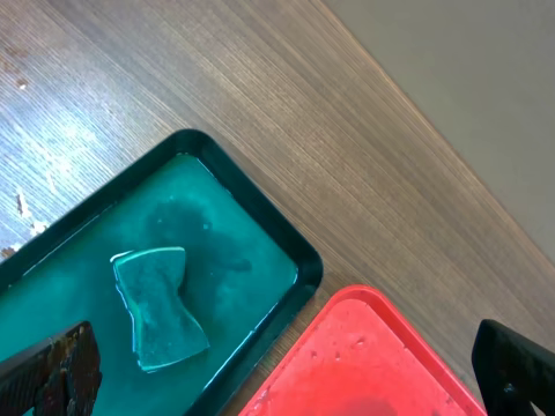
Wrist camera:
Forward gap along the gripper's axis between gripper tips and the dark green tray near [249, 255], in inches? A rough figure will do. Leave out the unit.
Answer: 9
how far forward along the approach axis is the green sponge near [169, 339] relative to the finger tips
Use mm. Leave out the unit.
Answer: 145
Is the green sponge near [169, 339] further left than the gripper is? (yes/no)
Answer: yes
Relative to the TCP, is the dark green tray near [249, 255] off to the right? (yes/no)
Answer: no
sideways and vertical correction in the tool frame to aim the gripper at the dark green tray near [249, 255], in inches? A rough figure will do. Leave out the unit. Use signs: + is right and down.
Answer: (-1, 5)
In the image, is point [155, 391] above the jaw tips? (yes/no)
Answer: no
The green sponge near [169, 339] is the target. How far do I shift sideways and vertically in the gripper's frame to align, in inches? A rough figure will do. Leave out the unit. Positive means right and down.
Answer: (-4, 6)
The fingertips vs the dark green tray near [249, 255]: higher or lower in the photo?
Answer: lower
